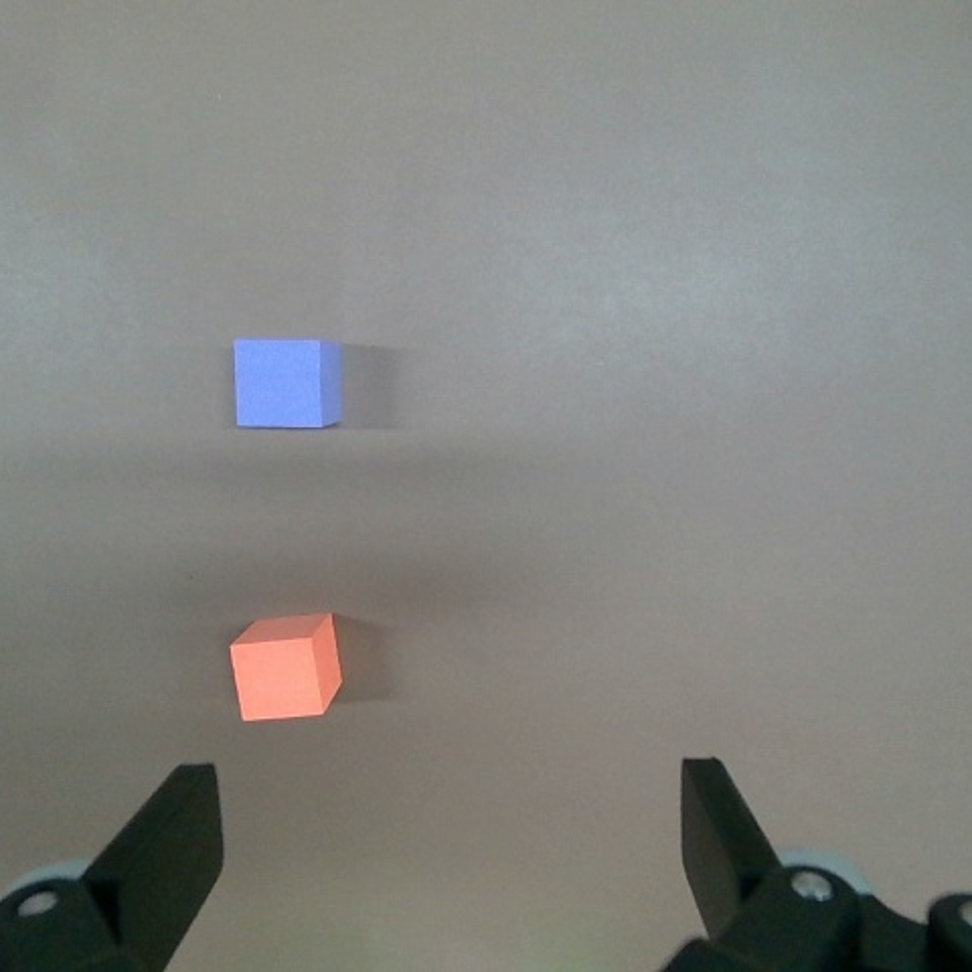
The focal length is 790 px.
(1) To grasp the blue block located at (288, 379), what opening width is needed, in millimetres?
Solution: The blue block located at (288, 379) measures 73mm across.
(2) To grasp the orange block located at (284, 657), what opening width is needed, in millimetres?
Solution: The orange block located at (284, 657) measures 81mm across.
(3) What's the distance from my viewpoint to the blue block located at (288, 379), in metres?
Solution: The blue block located at (288, 379) lies at roughly 0.535m from the camera.
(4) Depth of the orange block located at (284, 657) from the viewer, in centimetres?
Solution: Measured from the camera, the orange block located at (284, 657) is 57.5cm away.
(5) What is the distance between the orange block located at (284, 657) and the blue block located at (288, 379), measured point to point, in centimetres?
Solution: The actual distance between the orange block located at (284, 657) and the blue block located at (288, 379) is close to 20.3cm.
